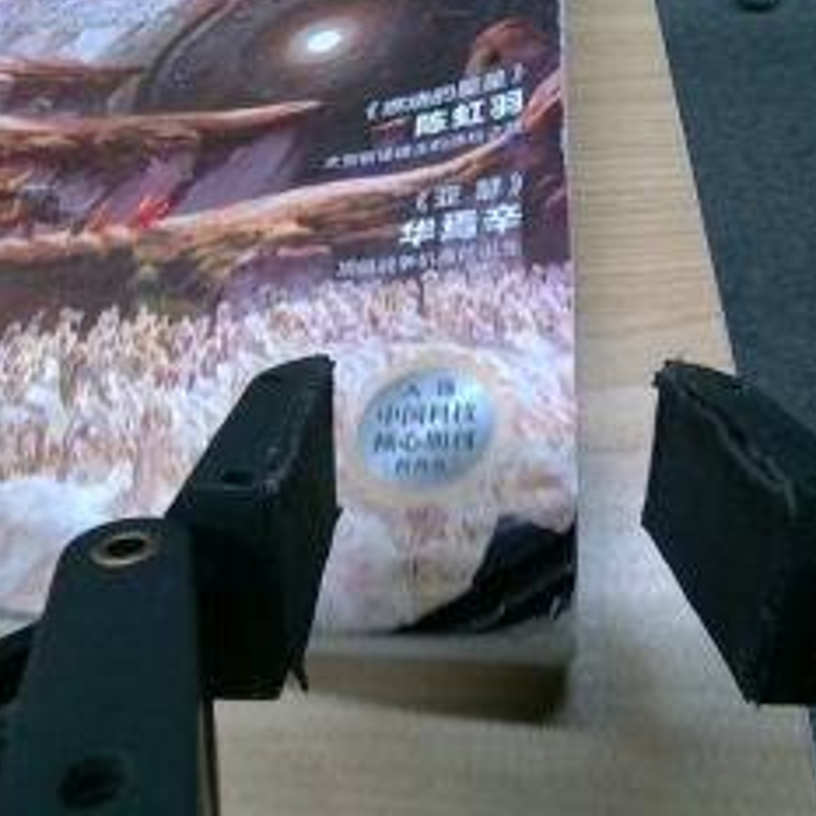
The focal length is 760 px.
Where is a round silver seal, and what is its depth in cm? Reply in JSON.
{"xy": [425, 425], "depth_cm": 13.0}
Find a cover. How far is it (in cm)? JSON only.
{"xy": [208, 176], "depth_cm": 18.1}
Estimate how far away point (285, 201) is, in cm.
17.0
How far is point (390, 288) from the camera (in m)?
0.149
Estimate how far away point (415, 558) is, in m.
0.116
